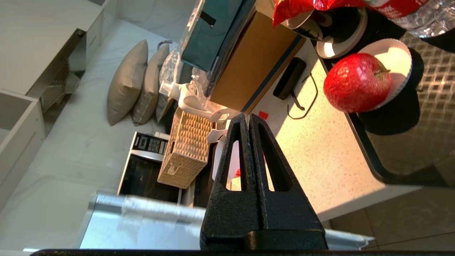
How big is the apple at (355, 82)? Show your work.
Actual size ≈ 7.8 cm
Edge pixels: (339, 60), (374, 107)
Size in pixels = √((374 - 339)² + (107 - 60)²) = 59 px
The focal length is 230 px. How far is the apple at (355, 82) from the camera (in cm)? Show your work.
Depth = focal length × actual size / size in pixels = 230 × 7.8 / 59 = 30.4 cm
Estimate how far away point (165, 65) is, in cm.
143.9
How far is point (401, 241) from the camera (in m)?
0.923
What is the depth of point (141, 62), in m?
1.423
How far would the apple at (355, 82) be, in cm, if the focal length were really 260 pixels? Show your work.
Depth = focal length × actual size / size in pixels = 260 × 7.8 / 59 = 34.4 cm
